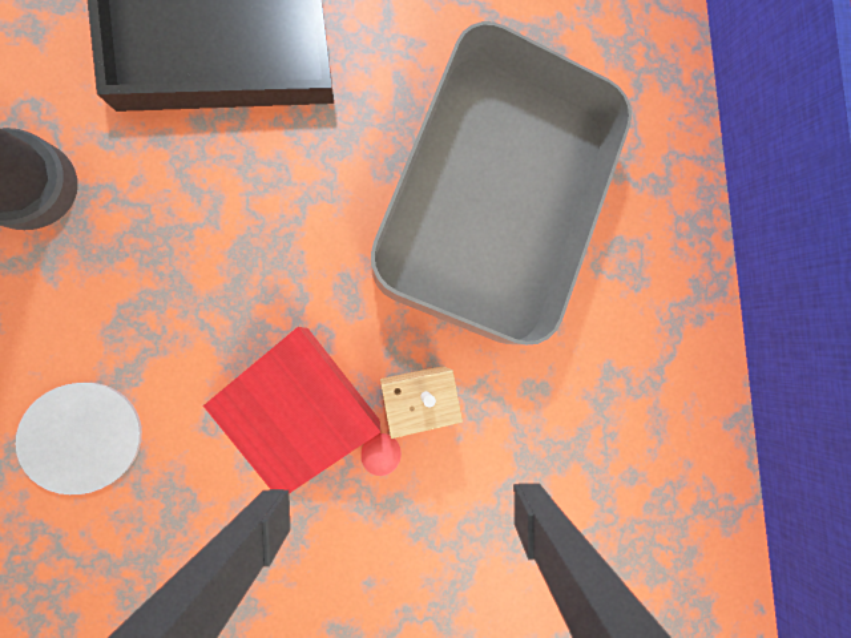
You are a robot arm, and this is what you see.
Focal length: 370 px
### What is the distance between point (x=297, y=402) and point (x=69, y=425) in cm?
21.2

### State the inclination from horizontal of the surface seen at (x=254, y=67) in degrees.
0

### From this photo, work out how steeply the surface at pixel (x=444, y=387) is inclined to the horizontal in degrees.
0

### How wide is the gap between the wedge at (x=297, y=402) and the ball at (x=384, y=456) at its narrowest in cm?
0.4

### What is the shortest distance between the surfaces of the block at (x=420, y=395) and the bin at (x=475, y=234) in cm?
4.6

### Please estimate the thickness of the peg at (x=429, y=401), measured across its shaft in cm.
1.0

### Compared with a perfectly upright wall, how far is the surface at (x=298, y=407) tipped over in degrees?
67

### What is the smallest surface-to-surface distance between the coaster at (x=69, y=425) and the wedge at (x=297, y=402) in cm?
5.7

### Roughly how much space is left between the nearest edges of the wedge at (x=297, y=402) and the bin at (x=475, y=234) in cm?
8.3

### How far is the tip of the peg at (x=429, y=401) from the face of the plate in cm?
2.2

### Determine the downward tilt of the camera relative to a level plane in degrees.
81

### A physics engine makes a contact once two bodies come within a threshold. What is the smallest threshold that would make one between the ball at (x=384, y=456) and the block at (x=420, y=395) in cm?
0.5

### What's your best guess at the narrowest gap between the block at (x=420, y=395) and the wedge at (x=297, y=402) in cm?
0.8

